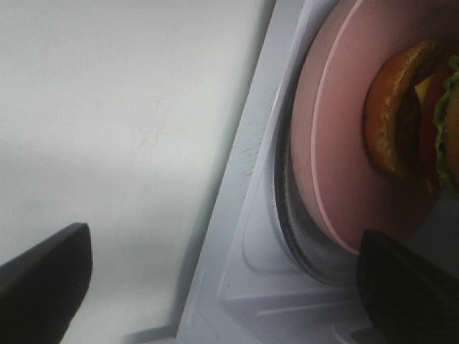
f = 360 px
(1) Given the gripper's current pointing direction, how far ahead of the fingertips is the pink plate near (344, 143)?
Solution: About 14.4 cm, forward only.
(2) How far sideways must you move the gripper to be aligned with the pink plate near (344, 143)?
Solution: About 8.6 cm right, I think.
